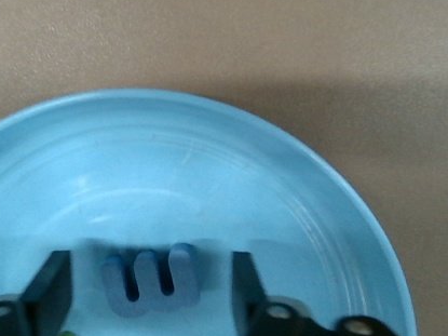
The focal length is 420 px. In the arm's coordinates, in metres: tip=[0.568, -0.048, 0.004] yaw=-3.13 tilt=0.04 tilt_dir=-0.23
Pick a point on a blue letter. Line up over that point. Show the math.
Blue letter: pixel (150, 277)
Spot straight below the gripper: (149, 286)
Offset right in the picture ≈ 0.001 m
Offset up in the picture ≈ 0.005 m
Picture right, in the arm's axes = (cos(yaw), sin(yaw)) = (cos(-3.13), sin(-3.13)) = (-1.000, -0.012)
Picture up, in the arm's axes = (-sin(yaw), cos(yaw)) = (0.012, -1.000)
Move = offset right × picture right + offset up × picture up = 0.001 × (-1.000, -0.012) + 0.005 × (0.012, -1.000) = (-0.001, -0.005) m
New position = tip + move = (0.568, -0.048) + (-0.001, -0.005) = (0.567, -0.053) m
Distance to move = √((-0.001)² + (-0.005)²) = 0.005 m
Lined up already (within 0.02 m)? 0.005 < 0.02, so yes
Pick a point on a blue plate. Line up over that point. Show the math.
Blue plate: pixel (150, 157)
Spot straight below the gripper: (149, 286)
Offset right in the picture ≈ 0.002 m
Offset up in the picture ≈ 0.050 m
Picture right, in the arm's axes = (cos(yaw), sin(yaw)) = (cos(-3.13), sin(-3.13)) = (-1.000, -0.012)
Picture up, in the arm's axes = (-sin(yaw), cos(yaw)) = (0.012, -1.000)
Move = offset right × picture right + offset up × picture up = 0.002 × (-1.000, -0.012) + 0.050 × (0.012, -1.000) = (-0.001, -0.050) m
New position = tip + move = (0.568, -0.048) + (-0.001, -0.050) = (0.567, -0.098) m
Distance to move = √((-0.001)² + (-0.050)²) = 0.050 m
Lined up already (within 0.02 m)? 0.050 ≥ 0.02, so no
